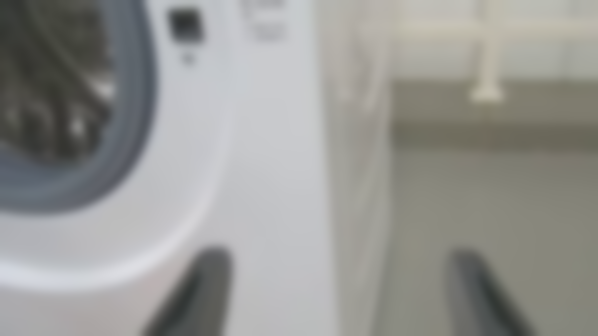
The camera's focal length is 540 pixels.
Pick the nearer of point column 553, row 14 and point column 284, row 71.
That's point column 284, row 71.

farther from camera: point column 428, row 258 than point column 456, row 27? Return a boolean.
false

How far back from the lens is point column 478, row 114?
Depth: 1.186 m.

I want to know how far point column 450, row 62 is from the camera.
I'd say 1.313 m.

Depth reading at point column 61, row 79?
Approximately 0.851 m.

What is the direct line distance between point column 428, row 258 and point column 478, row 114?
I'd say 0.453 m.

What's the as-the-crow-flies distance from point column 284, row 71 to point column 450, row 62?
It's about 1.035 m.

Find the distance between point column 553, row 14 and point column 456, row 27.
roughly 0.210 m

